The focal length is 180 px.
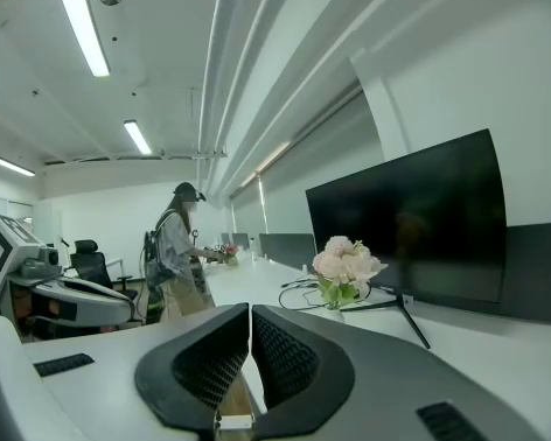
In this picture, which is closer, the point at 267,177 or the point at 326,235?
the point at 326,235

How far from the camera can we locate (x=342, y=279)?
32.5 centimetres

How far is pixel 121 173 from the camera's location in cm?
339.2

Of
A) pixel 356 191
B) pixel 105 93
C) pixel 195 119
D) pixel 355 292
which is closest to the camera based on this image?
pixel 355 292

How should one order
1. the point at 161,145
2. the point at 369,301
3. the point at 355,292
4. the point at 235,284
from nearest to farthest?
the point at 355,292
the point at 369,301
the point at 235,284
the point at 161,145

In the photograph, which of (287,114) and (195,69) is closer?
(287,114)

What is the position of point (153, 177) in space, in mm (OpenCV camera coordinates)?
(-3064, -1083, 3743)

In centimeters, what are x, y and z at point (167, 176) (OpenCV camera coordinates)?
(-273.4, -112.4, 389.9)

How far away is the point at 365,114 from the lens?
2.658 ft

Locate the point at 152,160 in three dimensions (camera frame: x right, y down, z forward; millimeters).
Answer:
(-3194, -1589, 3792)

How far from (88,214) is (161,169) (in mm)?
2209

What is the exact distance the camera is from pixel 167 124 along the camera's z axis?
277.3cm

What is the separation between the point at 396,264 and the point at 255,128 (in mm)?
1492

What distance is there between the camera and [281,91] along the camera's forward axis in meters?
1.039

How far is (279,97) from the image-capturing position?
3.601 ft

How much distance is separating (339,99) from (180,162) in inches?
172.84

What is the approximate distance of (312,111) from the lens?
1070 mm

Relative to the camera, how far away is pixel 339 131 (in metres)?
0.999

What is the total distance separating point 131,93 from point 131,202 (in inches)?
100.96

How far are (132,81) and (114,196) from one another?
289.8 centimetres

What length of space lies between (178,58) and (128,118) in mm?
1772

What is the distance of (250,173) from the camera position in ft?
7.801

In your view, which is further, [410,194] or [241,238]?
[241,238]
